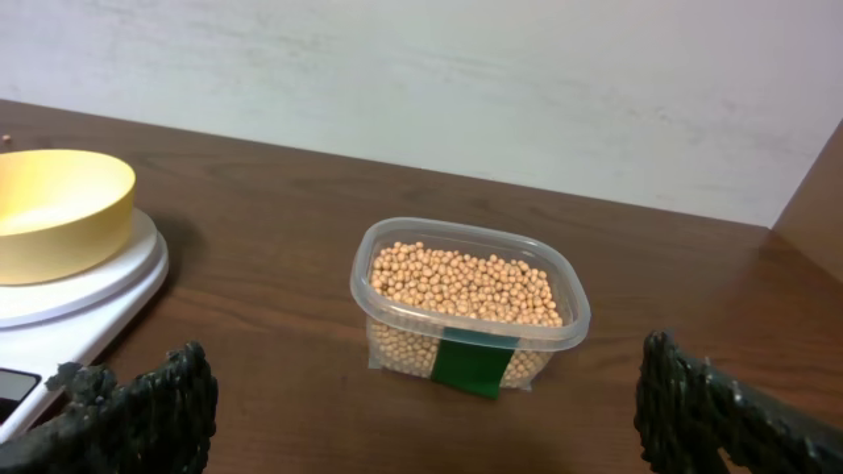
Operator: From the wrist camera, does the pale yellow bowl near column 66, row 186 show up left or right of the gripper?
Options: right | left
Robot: left
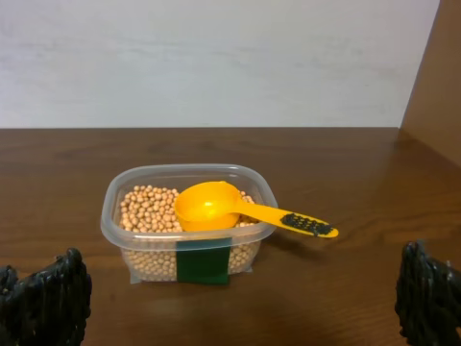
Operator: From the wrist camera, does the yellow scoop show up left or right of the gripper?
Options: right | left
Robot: left
